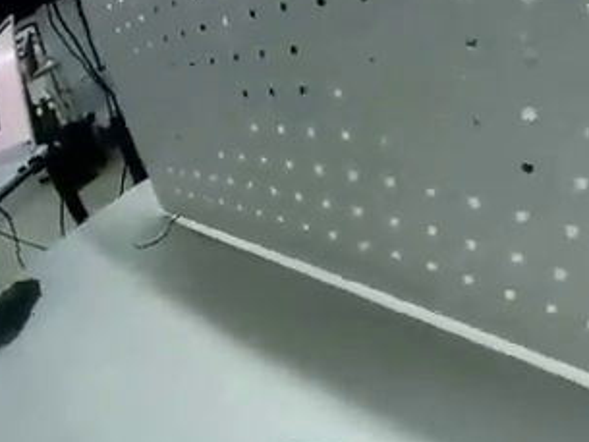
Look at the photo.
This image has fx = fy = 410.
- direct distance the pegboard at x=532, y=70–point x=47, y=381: 16 inches
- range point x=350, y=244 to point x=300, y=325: 3 inches
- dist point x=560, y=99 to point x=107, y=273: 17 inches
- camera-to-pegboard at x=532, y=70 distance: 5 inches
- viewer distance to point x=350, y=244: 11 inches
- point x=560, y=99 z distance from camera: 5 inches
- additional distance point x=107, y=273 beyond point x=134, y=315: 3 inches
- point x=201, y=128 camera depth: 13 inches
